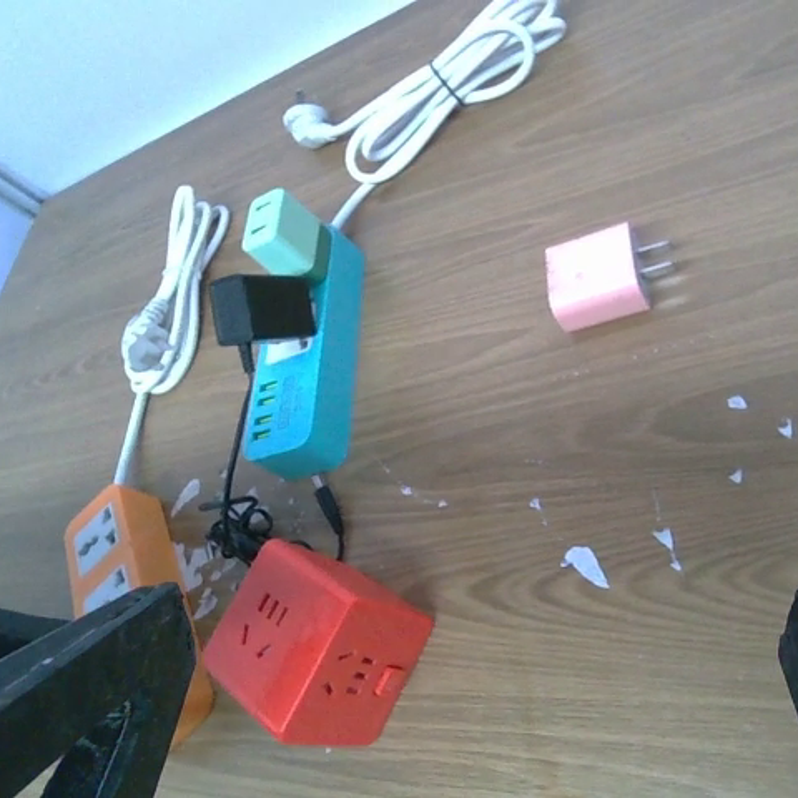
Measured from the gripper's fingertips, the closer of the plug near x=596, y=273 and the orange power strip near x=120, y=547 is the plug.
For the teal power strip near x=296, y=436 to get to the orange power strip near x=120, y=547, it must be dragged across the image to the left.
the on-screen vertical direction for getting the teal power strip near x=296, y=436 to the plug is up
